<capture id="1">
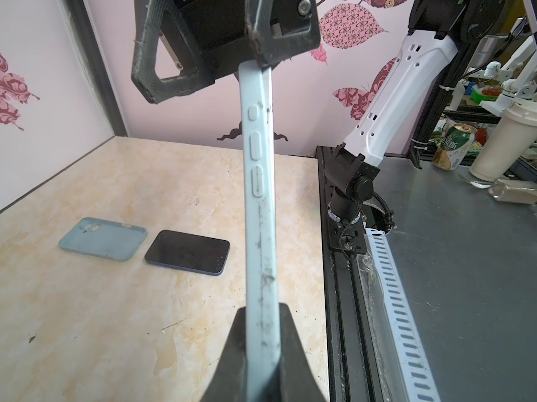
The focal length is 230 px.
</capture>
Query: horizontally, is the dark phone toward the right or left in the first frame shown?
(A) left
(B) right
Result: (A) left
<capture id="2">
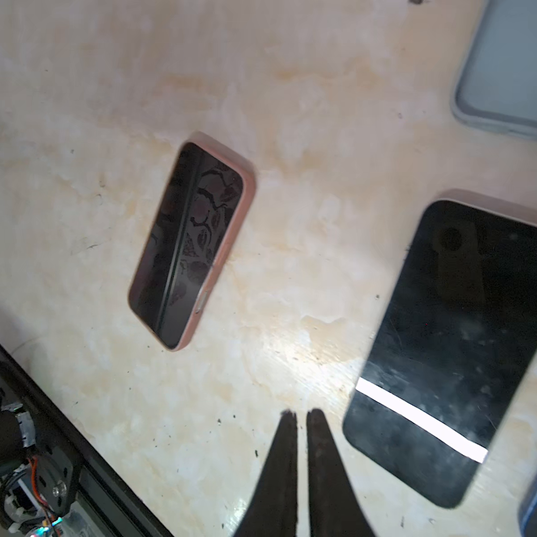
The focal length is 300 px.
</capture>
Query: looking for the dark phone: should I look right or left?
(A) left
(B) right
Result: (B) right
